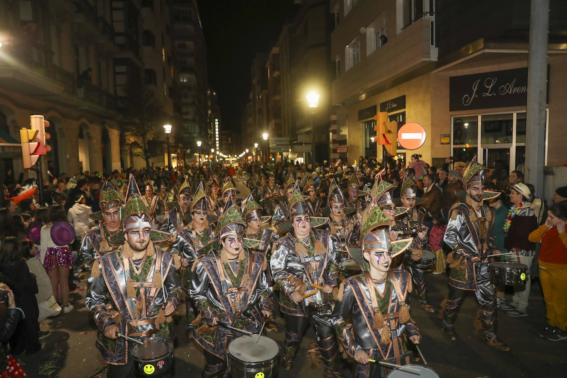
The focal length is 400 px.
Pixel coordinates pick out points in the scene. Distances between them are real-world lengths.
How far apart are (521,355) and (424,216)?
3.89m

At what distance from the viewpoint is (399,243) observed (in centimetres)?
358

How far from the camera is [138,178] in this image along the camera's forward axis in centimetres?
2292

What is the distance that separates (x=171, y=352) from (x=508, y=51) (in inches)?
549

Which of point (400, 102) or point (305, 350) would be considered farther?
point (400, 102)

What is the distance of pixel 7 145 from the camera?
11.9 metres

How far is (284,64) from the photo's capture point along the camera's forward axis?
182 feet

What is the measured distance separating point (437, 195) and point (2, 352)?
8.99 meters

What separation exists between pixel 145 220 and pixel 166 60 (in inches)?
2282

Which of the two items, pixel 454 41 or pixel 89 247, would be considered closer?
pixel 89 247

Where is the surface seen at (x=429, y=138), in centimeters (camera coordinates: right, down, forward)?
(597, -206, 1641)

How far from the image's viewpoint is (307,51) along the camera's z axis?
123 feet

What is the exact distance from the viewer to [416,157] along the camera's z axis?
14680 millimetres

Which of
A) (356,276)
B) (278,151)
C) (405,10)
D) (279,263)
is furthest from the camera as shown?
(278,151)

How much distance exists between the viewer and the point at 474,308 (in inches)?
287

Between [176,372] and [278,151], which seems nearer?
[176,372]

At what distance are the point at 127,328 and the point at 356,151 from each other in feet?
76.2

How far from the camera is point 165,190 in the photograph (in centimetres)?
1538

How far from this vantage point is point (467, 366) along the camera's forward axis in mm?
5305

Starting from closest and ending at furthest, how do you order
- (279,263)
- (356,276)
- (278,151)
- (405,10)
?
(356,276)
(279,263)
(405,10)
(278,151)

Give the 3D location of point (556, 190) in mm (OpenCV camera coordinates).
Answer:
(4908, 33, 7223)

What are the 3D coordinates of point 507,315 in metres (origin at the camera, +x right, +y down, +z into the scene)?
(3.83, 2.16, 6.88)

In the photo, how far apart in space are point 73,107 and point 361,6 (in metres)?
17.0
